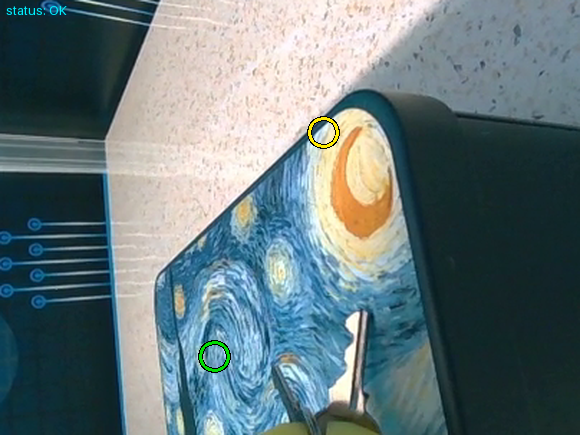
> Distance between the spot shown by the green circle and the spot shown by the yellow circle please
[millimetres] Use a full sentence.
As the crow flies, the spot shown by the green circle to the spot shown by the yellow circle is 90 millimetres.
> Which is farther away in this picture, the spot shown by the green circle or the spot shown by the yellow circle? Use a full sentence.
Of the spot shown by the green circle and the spot shown by the yellow circle, the one with the larger depth is the spot shown by the green circle.
